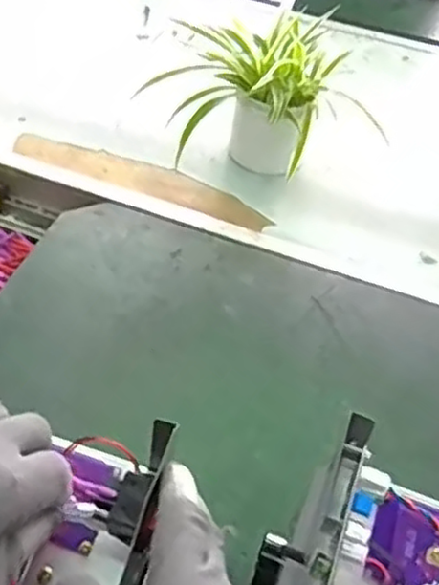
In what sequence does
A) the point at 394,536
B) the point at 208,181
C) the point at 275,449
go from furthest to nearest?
the point at 208,181
the point at 275,449
the point at 394,536

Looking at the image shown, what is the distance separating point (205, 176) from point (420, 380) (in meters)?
0.343

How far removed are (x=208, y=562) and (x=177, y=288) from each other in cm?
40.4

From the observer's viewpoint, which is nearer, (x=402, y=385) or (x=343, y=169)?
(x=402, y=385)

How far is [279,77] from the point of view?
0.739 metres

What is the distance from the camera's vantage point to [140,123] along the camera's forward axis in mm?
820

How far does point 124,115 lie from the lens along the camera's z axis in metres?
0.827

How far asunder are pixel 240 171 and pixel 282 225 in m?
0.099

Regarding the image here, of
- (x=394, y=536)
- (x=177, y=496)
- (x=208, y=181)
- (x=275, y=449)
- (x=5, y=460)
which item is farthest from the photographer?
(x=208, y=181)

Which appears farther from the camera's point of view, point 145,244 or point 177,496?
point 145,244

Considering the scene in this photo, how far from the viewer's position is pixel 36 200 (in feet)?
2.700

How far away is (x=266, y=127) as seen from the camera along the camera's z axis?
0.792 metres

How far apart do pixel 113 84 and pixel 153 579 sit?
812mm

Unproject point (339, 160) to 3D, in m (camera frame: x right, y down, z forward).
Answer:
(0.145, -0.163, 0.865)

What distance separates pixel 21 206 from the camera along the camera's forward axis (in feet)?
2.716

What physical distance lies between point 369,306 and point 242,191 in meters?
0.210

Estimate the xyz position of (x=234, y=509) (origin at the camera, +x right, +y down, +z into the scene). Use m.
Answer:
(0.011, 0.167, 0.563)

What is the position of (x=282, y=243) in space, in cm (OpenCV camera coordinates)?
(6.7, -5.4, 76.5)

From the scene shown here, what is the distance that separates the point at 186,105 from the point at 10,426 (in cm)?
54.1

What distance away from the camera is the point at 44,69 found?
1022 millimetres

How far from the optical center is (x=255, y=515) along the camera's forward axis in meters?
0.561

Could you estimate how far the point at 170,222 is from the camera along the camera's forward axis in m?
0.768

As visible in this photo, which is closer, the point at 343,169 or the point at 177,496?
the point at 177,496
